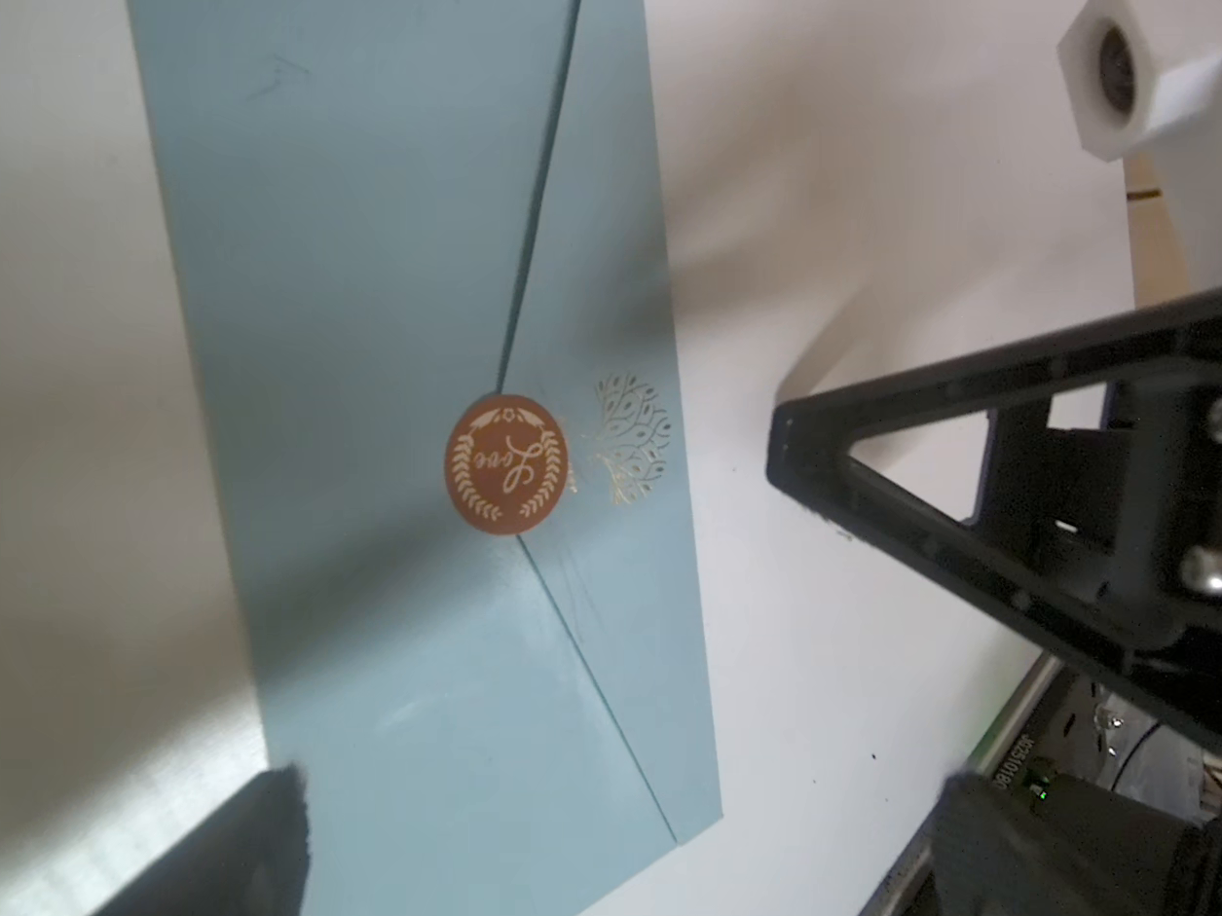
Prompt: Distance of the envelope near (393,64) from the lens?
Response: 12.9cm.

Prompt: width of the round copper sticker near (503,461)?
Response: 2.9cm.

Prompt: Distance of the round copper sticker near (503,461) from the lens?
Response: 14.8cm.

